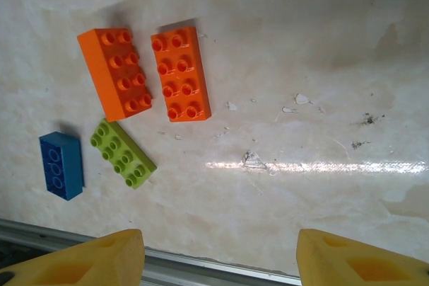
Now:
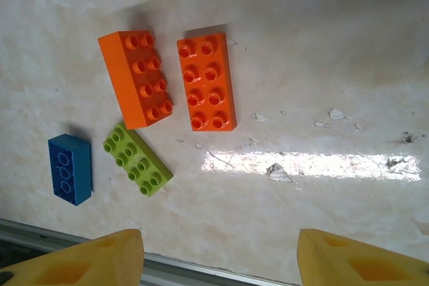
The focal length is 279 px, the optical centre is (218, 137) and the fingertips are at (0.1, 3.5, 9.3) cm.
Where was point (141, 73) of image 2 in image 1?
[117, 67]
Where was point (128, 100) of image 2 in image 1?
[107, 93]
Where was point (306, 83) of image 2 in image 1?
[271, 70]
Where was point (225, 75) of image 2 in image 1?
[196, 66]
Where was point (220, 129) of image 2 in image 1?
[195, 119]
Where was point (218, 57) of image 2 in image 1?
[188, 49]
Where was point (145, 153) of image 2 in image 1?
[128, 146]
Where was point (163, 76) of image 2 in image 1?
[142, 70]
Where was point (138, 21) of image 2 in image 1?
[117, 20]
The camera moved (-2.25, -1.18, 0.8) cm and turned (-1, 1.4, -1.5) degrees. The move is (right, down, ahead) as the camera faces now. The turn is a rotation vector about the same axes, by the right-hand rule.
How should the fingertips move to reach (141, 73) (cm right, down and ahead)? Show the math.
Match in image 1: (117, 67)
Lens distortion: small
Corrected for the turn = (117, 67) rotated by (1, -1.4, 1.5) degrees = (111, 58)
Parallax in x = 111 - 141 = -30 px
Pixels from centre = 111 - 218 = -107 px
Depth = (focal length * move right - pixels from centre * move ahead) / parallax = (279 * (-2.25) - (-107) * 0.8) / (-30) = (-627.75 - (-85.6)) / (-30) = -542.15 / (-30) = 18.1 cm
Right of the camera = (x - centre x) * depth / focal length = (141 - 218) * 18.1 / 279 = -5.0 cm
Down from the camera = (y - centre y) * depth / focal length = (73 - 137) * 18.1 / 279 = -4.2 cm
Offset = (right, down, depth) - fingertips = (-5.0, -4.2, 18.1) - (0.1, 3.5, 9.3) = (-5.1, -7.7, 8.8) cm
Between the fingers? no
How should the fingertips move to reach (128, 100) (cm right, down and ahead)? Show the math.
Match in image 1: (107, 93)
Lens distortion: small
Corrected for the turn = (107, 93) rotated by (1, -1.4, 1.5) degrees = (100, 85)
Parallax in x = 100 - 128 = -28 px
Pixels from centre = 100 - 218 = -118 px
Depth = (focal length * move right - pixels from centre * move ahead) / parallax = (279 * (-2.25) - (-118) * 0.8) / (-28) = (-627.75 - (-94.4)) / (-28) = -533.35 / (-28) = 19.0 cm
Right of the camera = (x - centre x) * depth / focal length = (128 - 218) * 19.0 / 279 = -6.1 cm
Down from the camera = (y - centre y) * depth / focal length = (100 - 137) * 19.0 / 279 = -2.5 cm
Offset = (right, down, depth) - fingertips = (-6.1, -2.5, 19.0) - (0.1, 3.5, 9.3) = (-6.2, -6.0, 9.7) cm
Between the fingers? no
